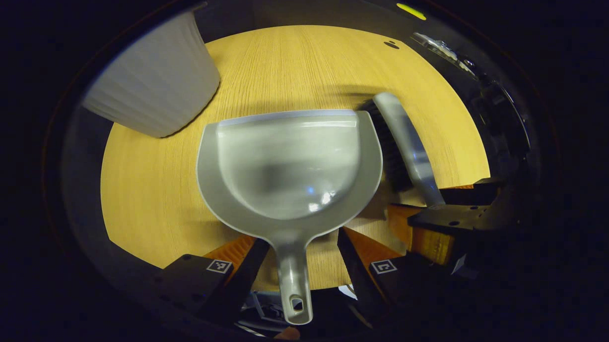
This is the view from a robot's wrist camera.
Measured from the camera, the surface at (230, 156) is 13.7 cm away.
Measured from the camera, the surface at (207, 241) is 13.1 cm away.
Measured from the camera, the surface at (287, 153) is 14.0 cm away.
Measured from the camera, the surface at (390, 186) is 14.7 cm away.
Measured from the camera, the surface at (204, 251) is 12.8 cm away.
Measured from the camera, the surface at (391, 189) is 14.7 cm away.
